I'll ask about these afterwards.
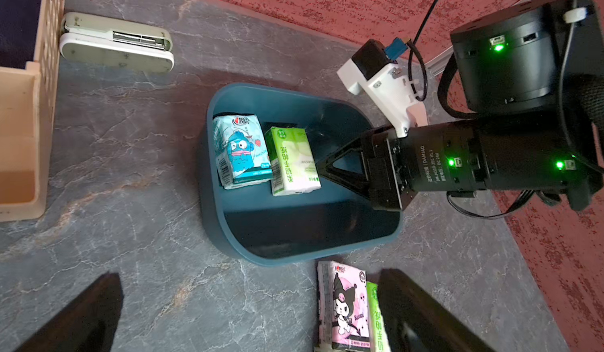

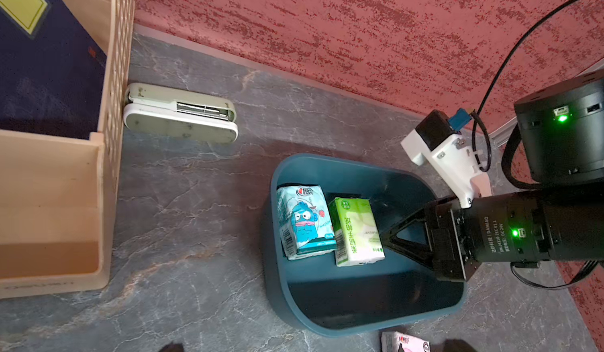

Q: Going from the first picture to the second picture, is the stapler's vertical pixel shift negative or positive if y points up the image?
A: negative
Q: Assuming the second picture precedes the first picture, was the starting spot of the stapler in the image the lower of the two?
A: yes
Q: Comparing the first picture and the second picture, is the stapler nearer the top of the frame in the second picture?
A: no
